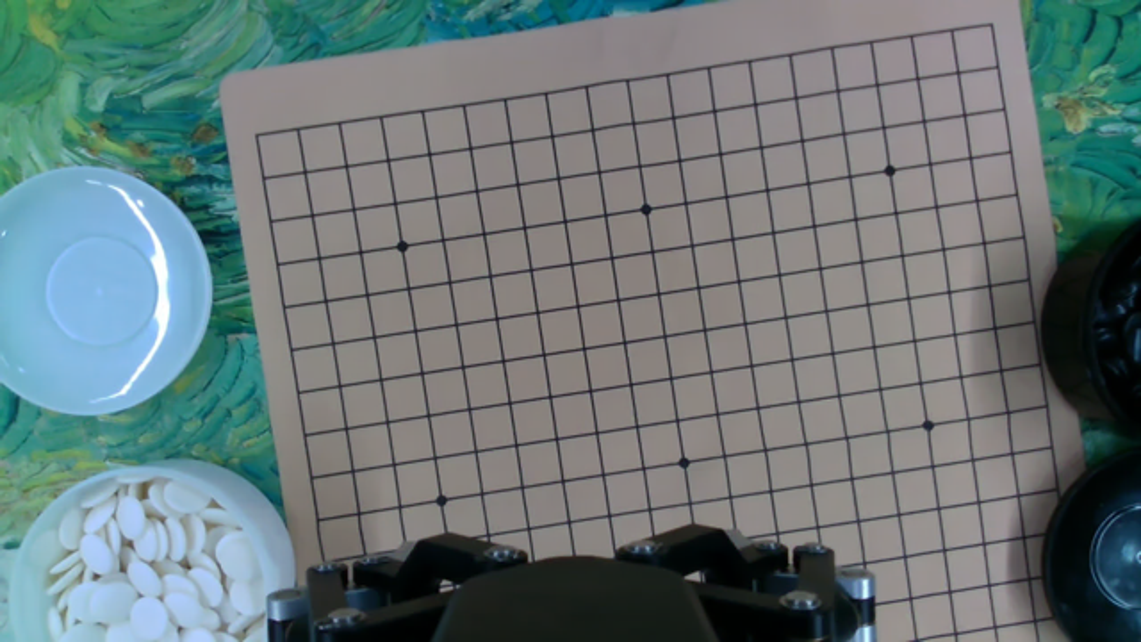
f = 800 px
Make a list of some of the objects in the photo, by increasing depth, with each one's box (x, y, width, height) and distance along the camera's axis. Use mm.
white go stone: [116, 494, 30, 46]; 395 mm
white go stone: [164, 482, 46, 32]; 396 mm
white go stone: [82, 494, 36, 41]; 396 mm
white go stone: [80, 535, 38, 39]; 397 mm
white go stone: [80, 480, 39, 28]; 398 mm
white go stone: [59, 508, 25, 43]; 399 mm
white go stone: [89, 581, 50, 43]; 399 mm
white go stone: [164, 519, 23, 43]; 400 mm
white go stone: [200, 508, 41, 20]; 400 mm
white go stone: [127, 562, 37, 35]; 401 mm
white bowl: [9, 460, 287, 182]; 402 mm
white go stone: [214, 531, 46, 50]; 403 mm
white go stone: [164, 592, 41, 36]; 404 mm
white go stone: [189, 569, 36, 39]; 405 mm
black bowl: [1043, 223, 98, 203]; 417 mm
beige go board: [223, 0, 859, 640]; 447 mm

